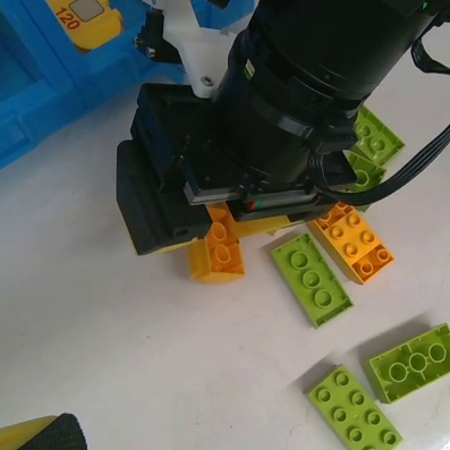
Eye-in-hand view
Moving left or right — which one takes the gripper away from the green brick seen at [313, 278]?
left
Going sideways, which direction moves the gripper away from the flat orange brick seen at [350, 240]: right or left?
left
